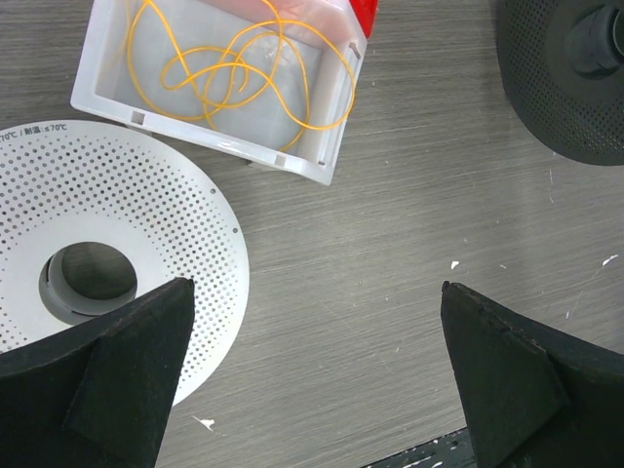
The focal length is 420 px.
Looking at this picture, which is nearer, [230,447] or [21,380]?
[21,380]

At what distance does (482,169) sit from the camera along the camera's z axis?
0.427 meters

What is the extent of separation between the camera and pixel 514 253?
45.6 centimetres

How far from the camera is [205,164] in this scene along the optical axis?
0.339 m

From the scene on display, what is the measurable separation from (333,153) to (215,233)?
11.6 centimetres

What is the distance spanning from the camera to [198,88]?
1.073ft

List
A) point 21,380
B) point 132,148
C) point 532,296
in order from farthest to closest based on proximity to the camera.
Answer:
point 532,296
point 132,148
point 21,380

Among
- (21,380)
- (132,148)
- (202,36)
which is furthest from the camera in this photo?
(202,36)

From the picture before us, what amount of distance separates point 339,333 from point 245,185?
16.5cm

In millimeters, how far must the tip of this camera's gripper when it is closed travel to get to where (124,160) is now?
172

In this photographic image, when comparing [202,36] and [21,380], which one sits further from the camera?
[202,36]

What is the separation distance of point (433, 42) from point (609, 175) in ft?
0.928

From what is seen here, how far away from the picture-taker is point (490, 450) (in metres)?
0.103

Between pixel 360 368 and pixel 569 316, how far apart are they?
0.281 metres

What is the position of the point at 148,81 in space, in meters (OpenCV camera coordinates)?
(-0.121, -0.113, 0.315)

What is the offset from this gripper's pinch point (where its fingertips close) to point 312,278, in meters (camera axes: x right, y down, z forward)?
(-0.001, 0.021, 0.233)

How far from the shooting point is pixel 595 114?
13.59 inches

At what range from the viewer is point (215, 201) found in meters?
0.280

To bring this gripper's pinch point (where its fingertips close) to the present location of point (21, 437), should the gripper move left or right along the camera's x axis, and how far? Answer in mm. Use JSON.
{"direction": "left", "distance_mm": 46}

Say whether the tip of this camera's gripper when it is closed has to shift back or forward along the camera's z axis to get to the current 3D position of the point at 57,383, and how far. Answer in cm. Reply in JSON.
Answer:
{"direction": "back", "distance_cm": 7.7}

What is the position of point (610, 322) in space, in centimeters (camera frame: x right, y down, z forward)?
(38.3, 11.3, 52.4)

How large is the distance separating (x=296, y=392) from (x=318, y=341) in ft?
0.170

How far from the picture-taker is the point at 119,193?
26.1 centimetres

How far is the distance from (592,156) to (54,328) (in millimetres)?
437

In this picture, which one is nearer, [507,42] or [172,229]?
[172,229]

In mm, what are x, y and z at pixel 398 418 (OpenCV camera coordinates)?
(90, 193, 435)

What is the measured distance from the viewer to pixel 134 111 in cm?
24.8
